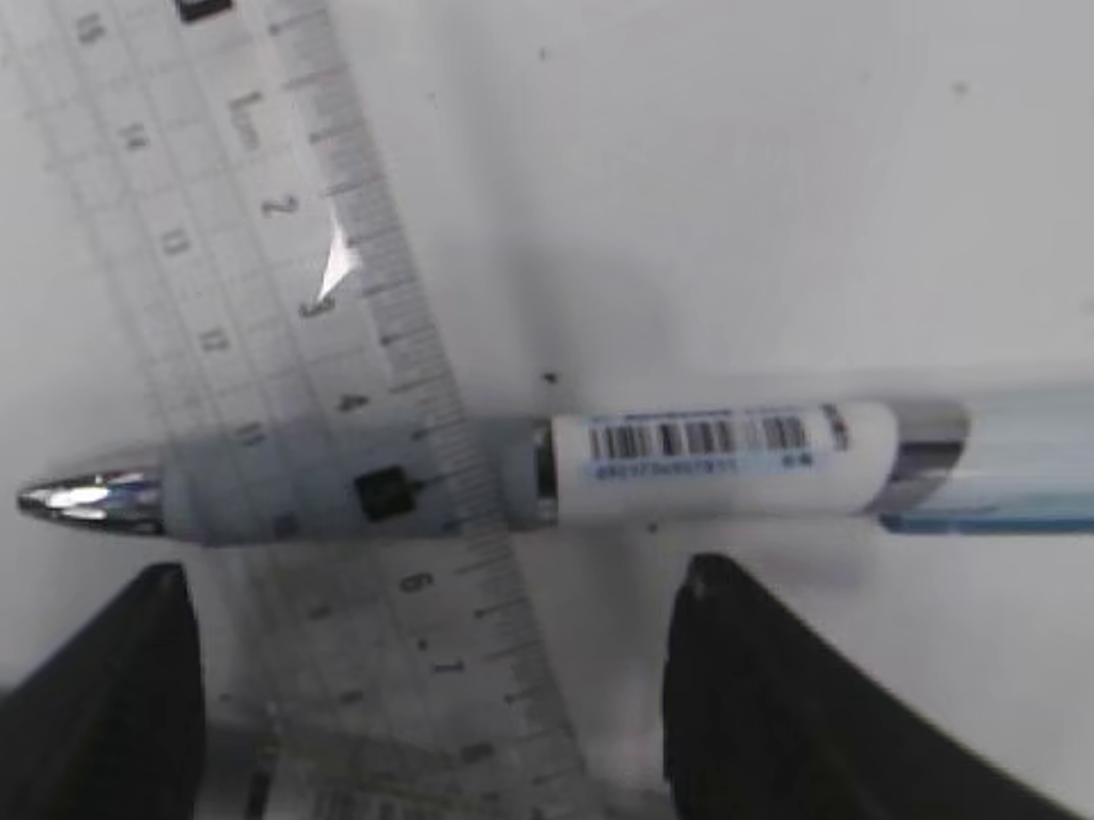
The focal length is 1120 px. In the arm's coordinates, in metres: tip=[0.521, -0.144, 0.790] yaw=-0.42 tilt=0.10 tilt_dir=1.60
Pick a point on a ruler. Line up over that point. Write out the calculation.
Ruler: at (324, 424)
Going straight down, the gripper lands at: (429, 592)
Gap right in the image: about -0.010 m
Gap up in the image: about 0.021 m
Image right, in the arm's axes = (cos(yaw), sin(yaw)) = (cos(-0.42), sin(-0.42)) = (0.913, -0.408)
Image up, in the arm's axes = (-sin(yaw), cos(yaw)) = (0.408, 0.913)
Move = gap right * image right + gap up * image up = -0.010 * (0.913, -0.408) + 0.021 * (0.408, 0.913) = (-0.001, 0.023) m
New position = tip + move = (0.521, -0.144) + (-0.001, 0.023) = (0.520, -0.121) m
Length of the move = sqrt((-0.001)^2 + 0.023^2) = 0.023 m
Lined up already (within 0.02 m)? 0.023 >= 0.02, so no
